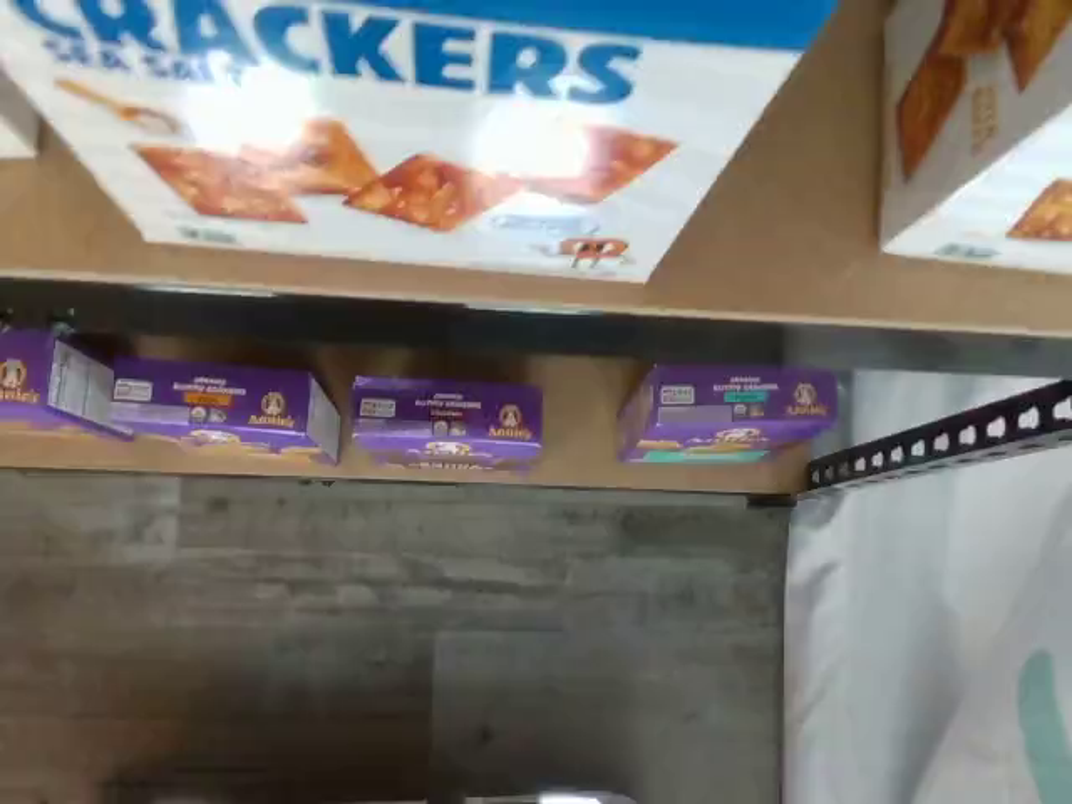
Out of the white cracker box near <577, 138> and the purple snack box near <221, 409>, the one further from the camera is the purple snack box.
